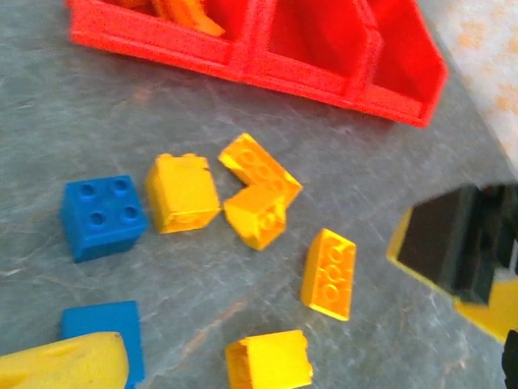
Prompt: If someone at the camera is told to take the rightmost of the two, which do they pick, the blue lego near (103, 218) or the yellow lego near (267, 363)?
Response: The yellow lego

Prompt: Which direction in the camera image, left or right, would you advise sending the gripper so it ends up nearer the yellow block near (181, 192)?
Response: Left

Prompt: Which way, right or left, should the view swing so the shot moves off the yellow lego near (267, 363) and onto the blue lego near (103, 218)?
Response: Left

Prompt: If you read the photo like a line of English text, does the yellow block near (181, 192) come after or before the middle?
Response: Before

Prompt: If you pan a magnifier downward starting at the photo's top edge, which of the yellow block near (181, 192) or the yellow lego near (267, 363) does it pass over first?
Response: The yellow block

